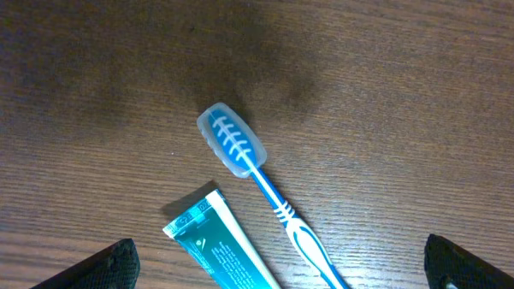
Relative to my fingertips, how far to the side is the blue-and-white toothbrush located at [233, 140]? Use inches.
Left by 0.7 in
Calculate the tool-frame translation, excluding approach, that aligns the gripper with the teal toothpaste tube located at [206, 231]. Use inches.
Left by 1.3 in; down by 1.1 in
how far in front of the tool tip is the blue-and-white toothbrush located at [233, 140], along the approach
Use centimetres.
4.7 cm
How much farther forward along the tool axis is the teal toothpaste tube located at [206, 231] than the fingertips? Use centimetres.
4.3 cm
